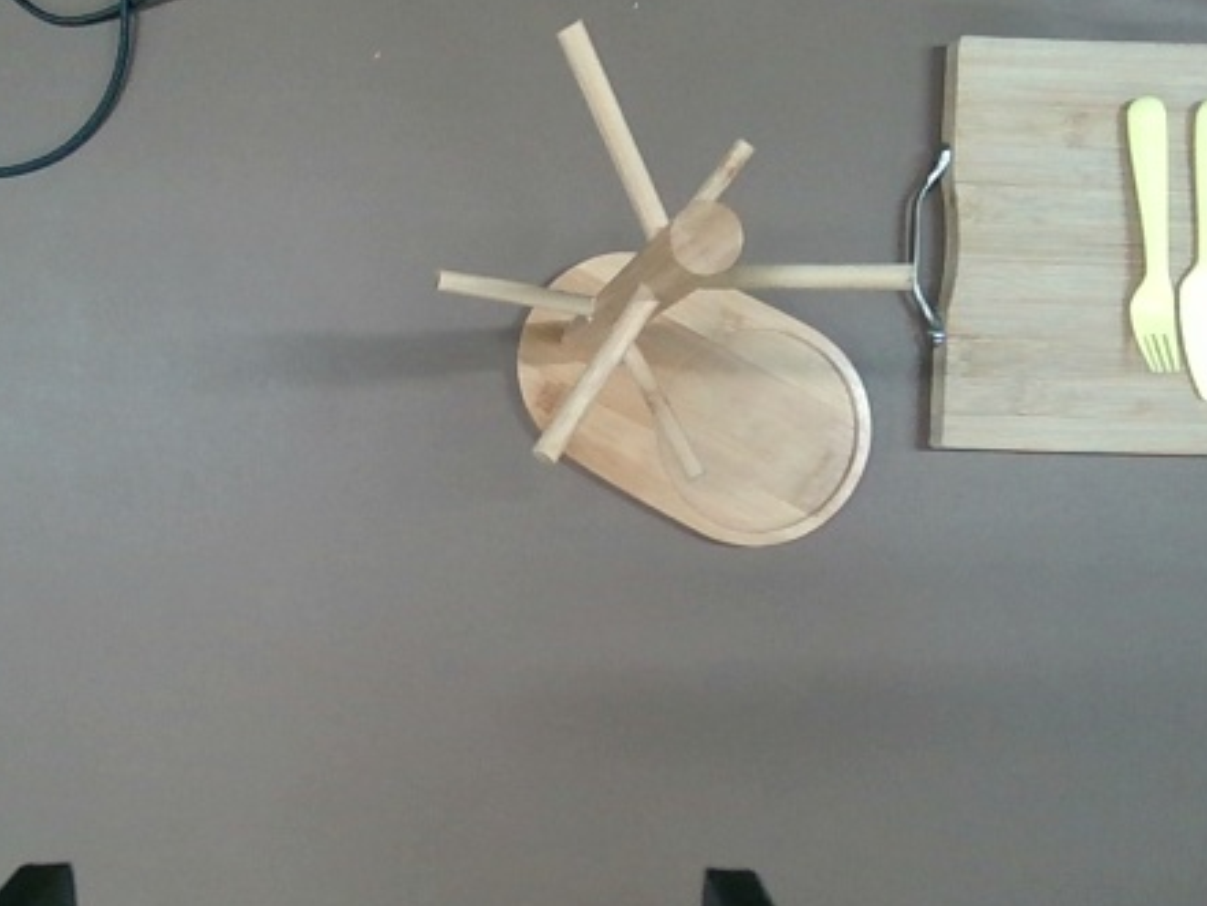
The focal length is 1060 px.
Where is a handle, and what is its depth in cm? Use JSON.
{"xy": [1148, 127], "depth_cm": 61.0}
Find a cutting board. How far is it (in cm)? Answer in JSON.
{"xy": [1038, 368], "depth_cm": 62.3}
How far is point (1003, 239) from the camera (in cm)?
61.8
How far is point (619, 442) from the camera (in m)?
0.625
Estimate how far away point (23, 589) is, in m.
0.631
